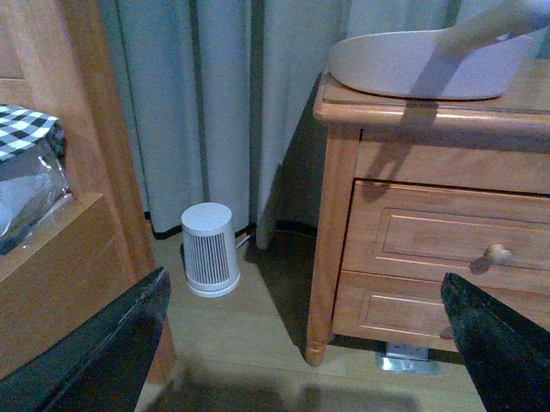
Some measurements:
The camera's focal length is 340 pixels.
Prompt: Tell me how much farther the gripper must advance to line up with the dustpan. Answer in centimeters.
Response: 29.9 cm

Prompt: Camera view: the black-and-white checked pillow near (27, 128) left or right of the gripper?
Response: left

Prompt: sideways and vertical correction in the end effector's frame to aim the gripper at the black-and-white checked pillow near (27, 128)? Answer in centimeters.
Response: 25.1 cm left, 2.7 cm down

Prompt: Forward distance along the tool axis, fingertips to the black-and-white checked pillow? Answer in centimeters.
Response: 25.1 cm

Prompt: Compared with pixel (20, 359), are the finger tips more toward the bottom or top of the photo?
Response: top

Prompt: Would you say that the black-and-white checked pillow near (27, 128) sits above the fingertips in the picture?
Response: yes

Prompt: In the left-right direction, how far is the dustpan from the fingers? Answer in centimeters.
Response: 14.2 cm right

